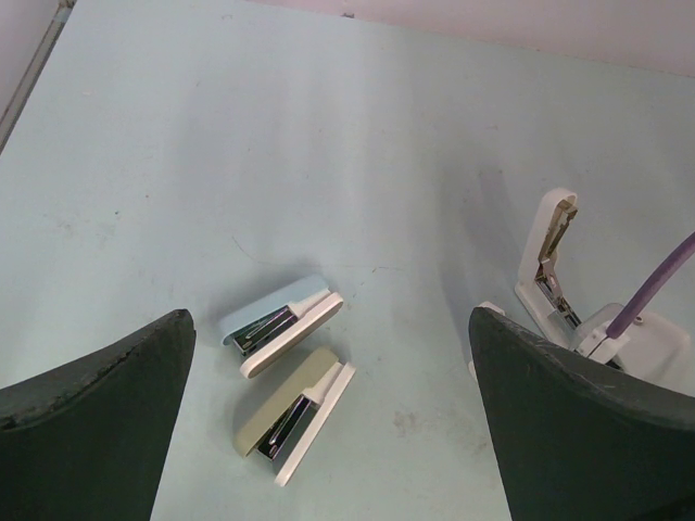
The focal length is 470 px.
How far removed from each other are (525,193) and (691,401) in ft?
1.625

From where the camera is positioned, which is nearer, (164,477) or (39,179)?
(164,477)

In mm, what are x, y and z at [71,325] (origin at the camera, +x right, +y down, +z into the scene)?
(-226, 53, 375)

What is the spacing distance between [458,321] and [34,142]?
1.479ft

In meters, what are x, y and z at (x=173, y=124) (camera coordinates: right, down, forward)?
(-0.187, -0.146, 0.494)

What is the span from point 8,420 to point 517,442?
102 mm

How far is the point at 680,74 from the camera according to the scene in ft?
2.376

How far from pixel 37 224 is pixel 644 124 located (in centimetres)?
74.2

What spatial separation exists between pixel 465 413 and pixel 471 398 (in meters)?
0.014

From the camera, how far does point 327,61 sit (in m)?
0.589

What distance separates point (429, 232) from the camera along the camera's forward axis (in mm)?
486

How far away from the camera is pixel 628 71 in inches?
27.61

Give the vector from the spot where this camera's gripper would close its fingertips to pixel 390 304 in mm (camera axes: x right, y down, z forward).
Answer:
(45, 23, 288)

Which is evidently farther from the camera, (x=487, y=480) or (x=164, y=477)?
(x=487, y=480)

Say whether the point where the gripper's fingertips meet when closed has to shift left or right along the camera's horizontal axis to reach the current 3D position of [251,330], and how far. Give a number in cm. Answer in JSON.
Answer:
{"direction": "left", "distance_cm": 7.3}

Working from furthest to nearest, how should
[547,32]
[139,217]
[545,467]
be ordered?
[547,32]
[139,217]
[545,467]

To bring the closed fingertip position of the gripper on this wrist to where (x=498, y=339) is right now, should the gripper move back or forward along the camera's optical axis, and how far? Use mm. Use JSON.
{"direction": "back", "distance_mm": 27}

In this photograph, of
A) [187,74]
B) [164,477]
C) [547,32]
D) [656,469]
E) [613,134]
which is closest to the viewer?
[656,469]

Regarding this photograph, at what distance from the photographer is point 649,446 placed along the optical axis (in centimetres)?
6.4

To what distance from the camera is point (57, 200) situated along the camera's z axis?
0.427 meters

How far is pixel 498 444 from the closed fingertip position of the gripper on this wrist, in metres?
0.060

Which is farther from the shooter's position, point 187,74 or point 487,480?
point 187,74

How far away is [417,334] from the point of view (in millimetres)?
428

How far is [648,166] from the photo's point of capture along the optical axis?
601 millimetres

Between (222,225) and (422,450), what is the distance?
270 mm

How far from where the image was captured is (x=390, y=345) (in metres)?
0.417

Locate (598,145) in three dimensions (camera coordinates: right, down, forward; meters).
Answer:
(0.323, -0.147, 0.603)
